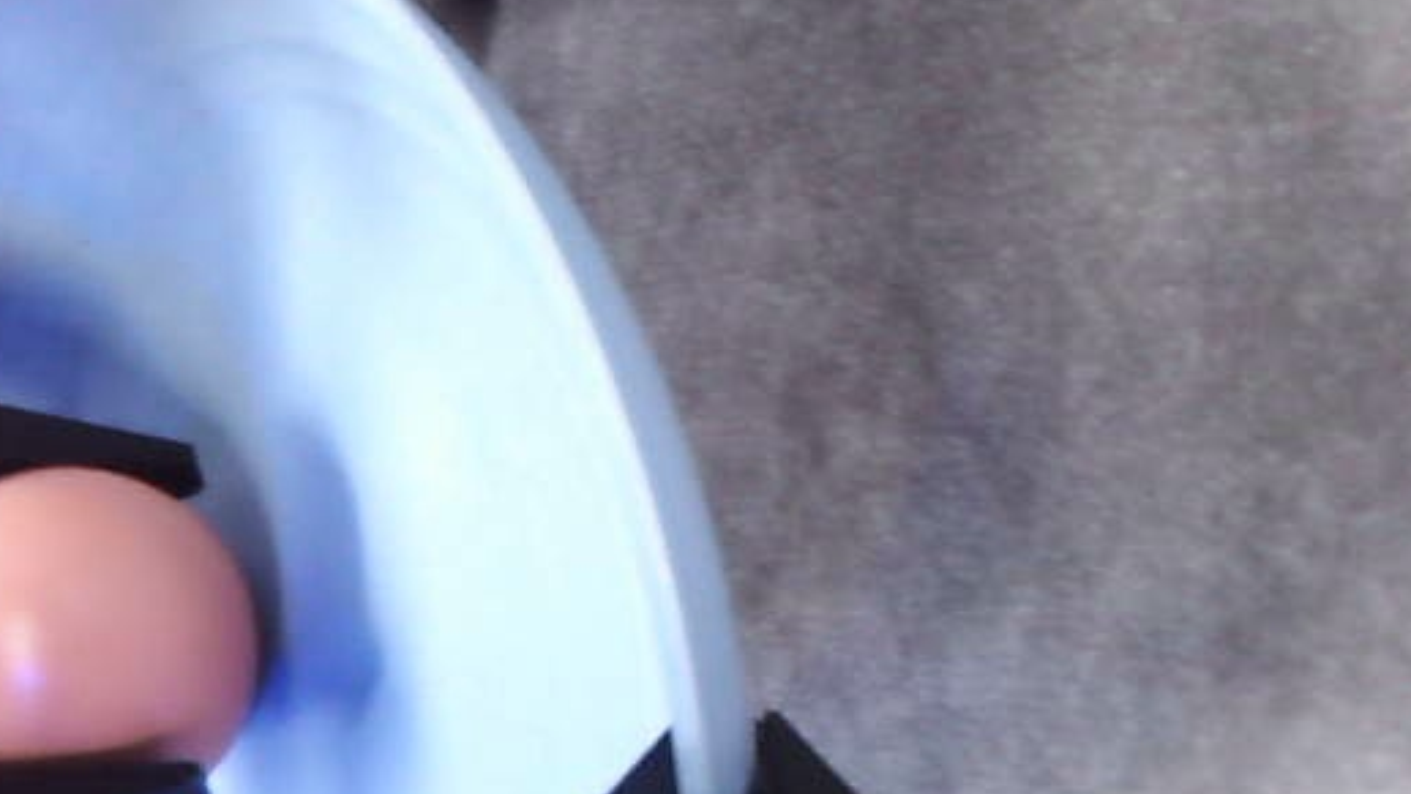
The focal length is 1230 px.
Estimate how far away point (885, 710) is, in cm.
21.6
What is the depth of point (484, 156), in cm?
10.1
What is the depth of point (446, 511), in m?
0.15
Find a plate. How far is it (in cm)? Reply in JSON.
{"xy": [214, 200], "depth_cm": 17.1}
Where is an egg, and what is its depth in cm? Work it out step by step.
Pixel: (75, 609)
Endpoints: (67, 469), (76, 755)
Size in the image = sqrt((76 - 67)**2 + (755 - 469)**2) = 286 px
Real size ~ 3.6 cm
Depth = focal length * real size / size in the image = 1230 * 3.6 / 286 = 15.5 cm
